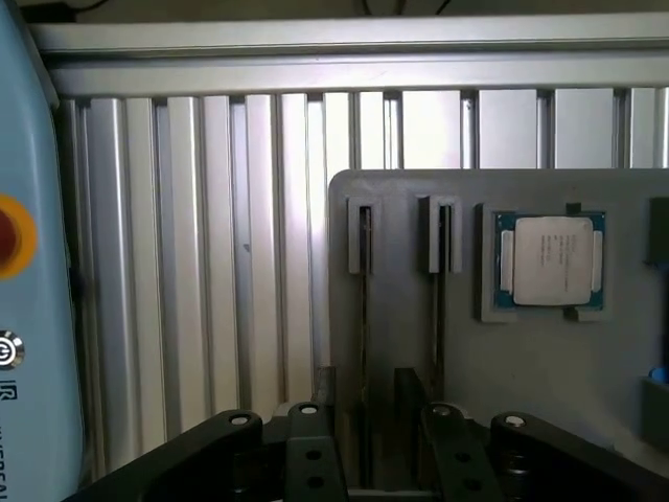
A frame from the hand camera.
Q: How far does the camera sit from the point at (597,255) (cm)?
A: ~19.5 cm
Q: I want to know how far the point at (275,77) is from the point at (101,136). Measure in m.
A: ~0.098 m
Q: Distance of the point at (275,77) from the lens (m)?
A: ~0.215 m
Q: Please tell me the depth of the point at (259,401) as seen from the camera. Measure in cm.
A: ~22.4 cm
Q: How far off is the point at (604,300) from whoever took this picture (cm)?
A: ~19.8 cm
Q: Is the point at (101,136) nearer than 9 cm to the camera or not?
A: no
